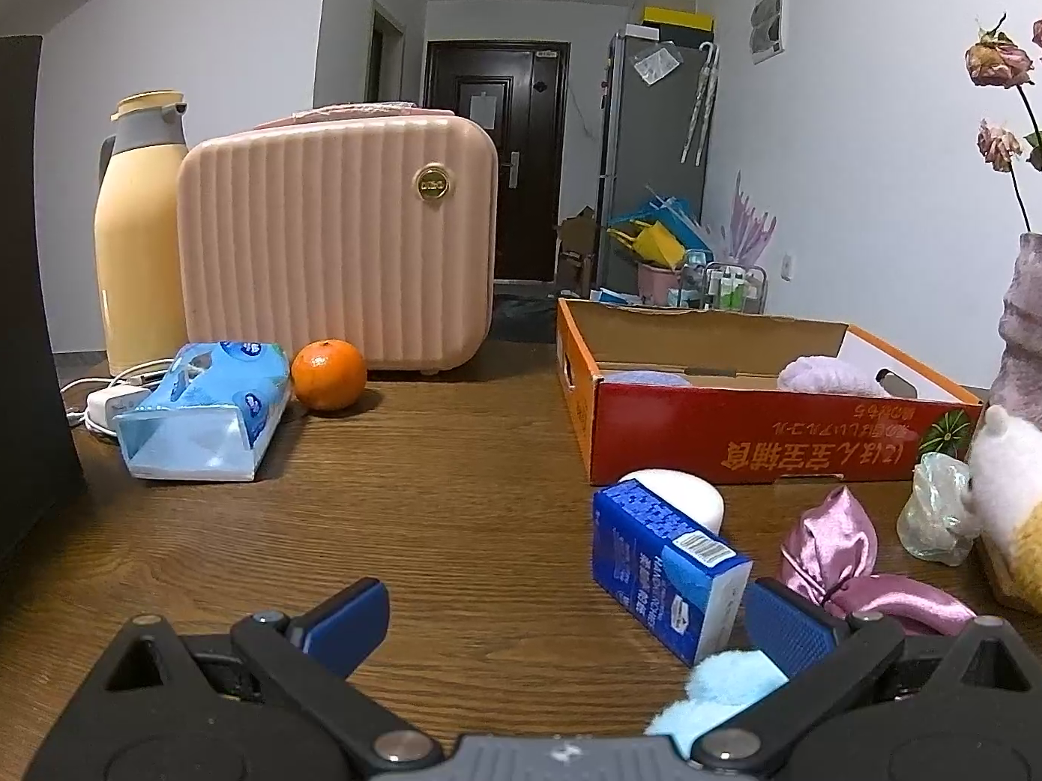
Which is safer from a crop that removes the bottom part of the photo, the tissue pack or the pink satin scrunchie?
the tissue pack

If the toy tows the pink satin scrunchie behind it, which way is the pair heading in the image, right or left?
right

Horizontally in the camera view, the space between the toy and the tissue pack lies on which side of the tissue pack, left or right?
right

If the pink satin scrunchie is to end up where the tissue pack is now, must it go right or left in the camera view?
left

